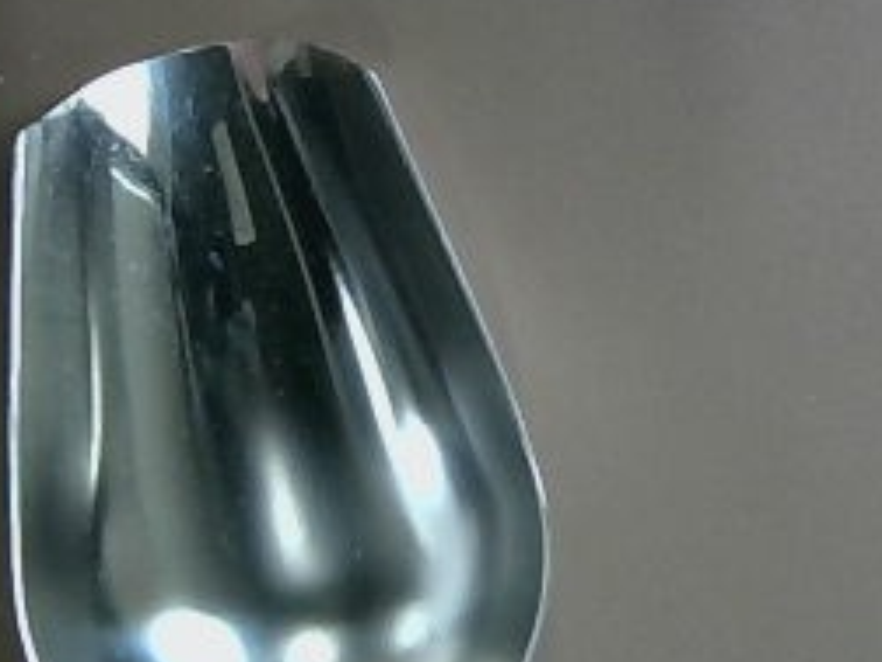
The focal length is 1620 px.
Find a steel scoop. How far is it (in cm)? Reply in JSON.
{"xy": [278, 520], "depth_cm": 31.2}
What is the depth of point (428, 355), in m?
0.31
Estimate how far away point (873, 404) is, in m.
0.34
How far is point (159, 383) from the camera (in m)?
0.31
